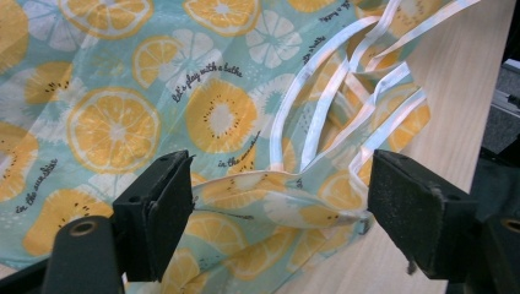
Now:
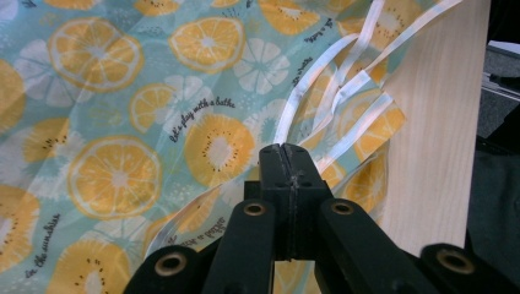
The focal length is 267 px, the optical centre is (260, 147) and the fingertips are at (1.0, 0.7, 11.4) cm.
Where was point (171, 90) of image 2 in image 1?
[178, 45]
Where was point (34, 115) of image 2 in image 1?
[38, 56]
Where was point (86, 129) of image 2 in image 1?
[88, 77]
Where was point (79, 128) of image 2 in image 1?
[81, 74]
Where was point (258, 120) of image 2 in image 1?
[263, 93]
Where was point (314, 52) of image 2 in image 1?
[328, 31]
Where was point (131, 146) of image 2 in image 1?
[132, 100]
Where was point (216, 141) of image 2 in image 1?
[219, 108]
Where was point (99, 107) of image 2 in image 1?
[103, 55]
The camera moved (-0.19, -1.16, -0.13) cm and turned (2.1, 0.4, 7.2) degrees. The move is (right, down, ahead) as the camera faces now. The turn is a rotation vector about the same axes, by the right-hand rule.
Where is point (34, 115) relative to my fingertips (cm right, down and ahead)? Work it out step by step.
Match in image 1: (38, 56)
Lens distortion: small
Without the rotation = (38, 56) rotated by (-2.1, -0.4, -7.2) degrees = (28, 95)
Shift in y = 95 − 115 = -20 px
Pixels from centre = 95 − 147 = -52 px
Depth = (focal length × move down − pixels from centre × move ahead) ÷ shift = (267 × (-1.16) − (-52) × (-0.13)) ÷ (-20) = (-309.72 − 6.76) ÷ (-20) = -316.48 ÷ (-20) = 15.8 cm
Right of the camera = (x − centre x) × depth ÷ focal length = (34 − 260) × 15.8 ÷ 267 = -13.4 cm
Down from the camera = (y − centre y) × depth ÷ focal length = (115 − 147) × 15.8 ÷ 267 = -1.9 cm
From the fingertips = (right, down, depth) − fingertips = (-13.4, -1.9, 15.8) − (1.0, 0.7, 11.4) = (-14.4, -2.6, 4.4) cm
Between the fingers? no
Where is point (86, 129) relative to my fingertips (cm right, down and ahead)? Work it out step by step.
Match in image 1: (88, 77)
Lens distortion: small
Without the rotation = (88, 77) rotated by (-2.1, -0.4, -7.2) degrees = (80, 109)
Shift in y = 109 − 129 = -20 px
Pixels from centre = 109 − 147 = -38 px
Depth = (focal length × move down − pixels from centre × move ahead) ÷ shift = (267 × (-1.16) − (-38) × (-0.13)) ÷ (-20) = (-309.72 − 4.94) ÷ (-20) = -314.66 ÷ (-20) = 15.7 cm
Right of the camera = (x − centre x) × depth ÷ focal length = (86 − 260) × 15.7 ÷ 267 = -10.2 cm
Down from the camera = (y − centre y) × depth ÷ focal length = (129 − 147) × 15.7 ÷ 267 = -1.1 cm
From the fingertips = (right, down, depth) − fingertips = (-10.2, -1.1, 15.7) − (1.0, 0.7, 11.4) = (-11.2, -1.8, 4.3) cm
Between the fingers? no
